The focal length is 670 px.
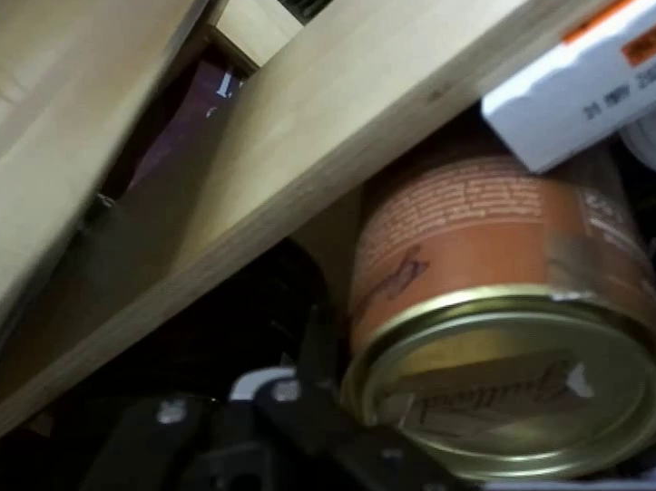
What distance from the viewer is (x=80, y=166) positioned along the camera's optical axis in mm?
169

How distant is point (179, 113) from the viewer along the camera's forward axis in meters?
0.473

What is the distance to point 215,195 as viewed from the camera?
0.687ft

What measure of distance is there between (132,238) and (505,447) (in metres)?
0.158

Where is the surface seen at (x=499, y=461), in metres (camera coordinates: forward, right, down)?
(0.168, 0.044, 0.056)

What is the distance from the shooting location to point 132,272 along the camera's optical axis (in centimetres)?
22.6

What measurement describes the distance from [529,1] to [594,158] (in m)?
0.046

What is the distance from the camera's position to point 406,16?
0.576 feet

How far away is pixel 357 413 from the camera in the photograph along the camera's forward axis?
0.500 feet

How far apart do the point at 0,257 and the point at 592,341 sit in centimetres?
12.2

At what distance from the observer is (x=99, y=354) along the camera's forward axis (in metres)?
0.227

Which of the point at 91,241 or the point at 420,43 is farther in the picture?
the point at 91,241

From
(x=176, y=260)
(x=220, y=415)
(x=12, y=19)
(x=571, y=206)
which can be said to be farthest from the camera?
(x=176, y=260)

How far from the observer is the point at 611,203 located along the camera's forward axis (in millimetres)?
149

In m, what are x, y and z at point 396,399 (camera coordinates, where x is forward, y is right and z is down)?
(0.154, 0.016, 0.036)

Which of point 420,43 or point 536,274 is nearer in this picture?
point 536,274

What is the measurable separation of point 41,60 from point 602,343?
0.145 meters

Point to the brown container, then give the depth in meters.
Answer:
(460, 232), 0.141 meters
